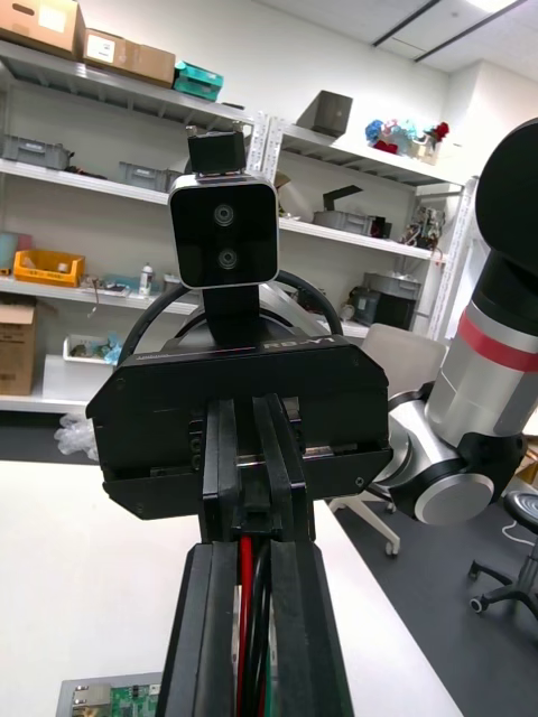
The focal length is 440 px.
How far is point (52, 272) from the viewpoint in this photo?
7.670 ft

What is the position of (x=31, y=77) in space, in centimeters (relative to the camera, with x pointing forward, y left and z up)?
(225.2, 120.9, 144.9)

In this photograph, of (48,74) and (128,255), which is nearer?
(48,74)

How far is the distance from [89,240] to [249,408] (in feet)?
9.15

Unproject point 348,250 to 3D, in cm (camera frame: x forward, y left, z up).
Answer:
(327.9, -61.6, 79.5)

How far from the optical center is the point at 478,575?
2095 mm

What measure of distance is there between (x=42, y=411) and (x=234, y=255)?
8.638 ft

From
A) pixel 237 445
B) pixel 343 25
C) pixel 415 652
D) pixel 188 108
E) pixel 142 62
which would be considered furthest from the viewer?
pixel 343 25

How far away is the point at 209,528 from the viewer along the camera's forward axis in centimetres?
10.6

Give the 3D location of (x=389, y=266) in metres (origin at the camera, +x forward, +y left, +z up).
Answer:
(3.458, -0.977, 0.715)

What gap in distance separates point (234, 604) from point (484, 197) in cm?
35.2

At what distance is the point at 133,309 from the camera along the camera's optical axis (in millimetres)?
2744

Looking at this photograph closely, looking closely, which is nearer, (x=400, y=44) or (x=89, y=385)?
(x=89, y=385)

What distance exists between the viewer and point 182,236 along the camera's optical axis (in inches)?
6.53

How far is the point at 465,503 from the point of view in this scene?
419 millimetres

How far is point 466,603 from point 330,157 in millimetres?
2696

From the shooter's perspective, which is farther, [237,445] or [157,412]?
[157,412]

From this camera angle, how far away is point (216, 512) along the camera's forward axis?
0.348ft

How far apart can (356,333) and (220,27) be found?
2095mm

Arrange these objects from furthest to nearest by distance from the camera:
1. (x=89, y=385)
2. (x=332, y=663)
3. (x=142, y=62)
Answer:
1. (x=89, y=385)
2. (x=142, y=62)
3. (x=332, y=663)

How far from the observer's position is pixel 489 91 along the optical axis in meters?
3.13

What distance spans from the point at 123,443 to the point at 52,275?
2.46m

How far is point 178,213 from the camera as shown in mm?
162
